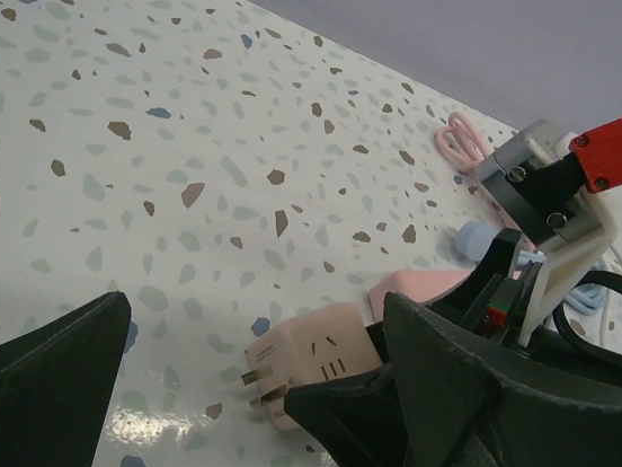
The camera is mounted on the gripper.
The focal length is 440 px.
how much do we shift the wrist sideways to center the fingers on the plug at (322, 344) 33 mm to the right.
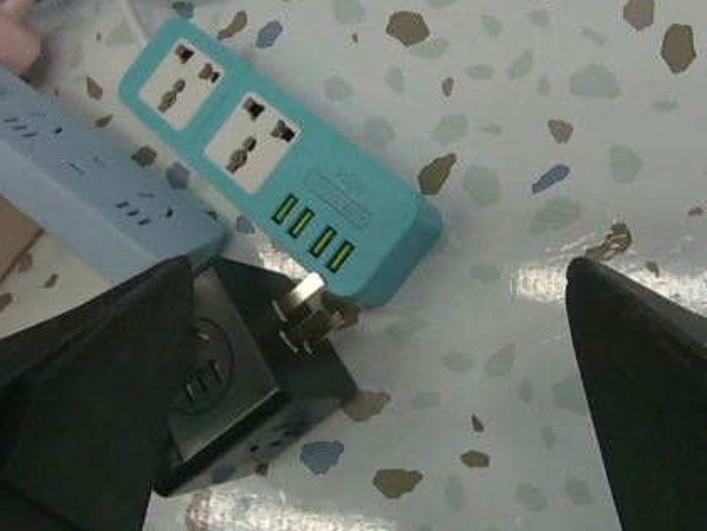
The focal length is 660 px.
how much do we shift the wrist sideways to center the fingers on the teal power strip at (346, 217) 13 mm to the left.
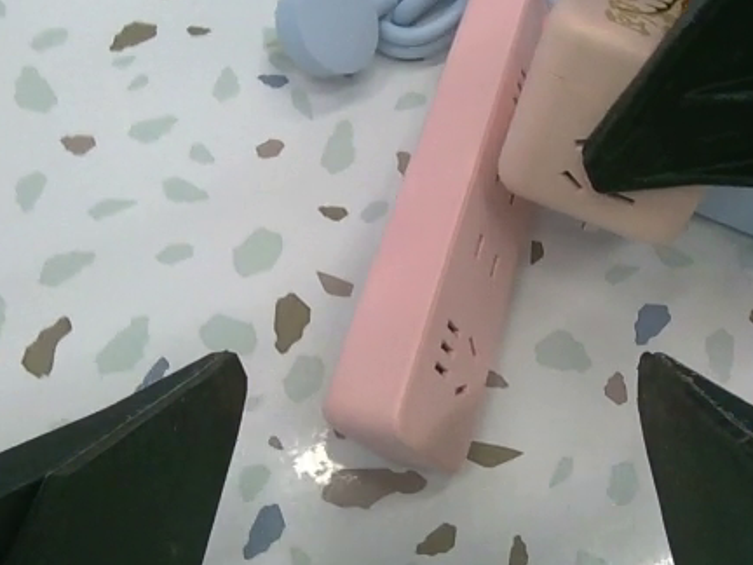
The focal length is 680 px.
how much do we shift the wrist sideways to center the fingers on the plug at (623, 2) 46 mm to the right.
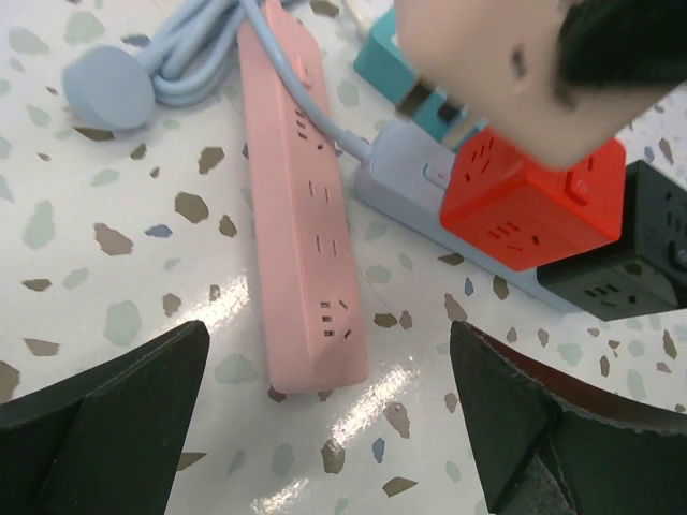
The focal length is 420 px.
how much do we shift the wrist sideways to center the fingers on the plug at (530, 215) 89 mm to the right.
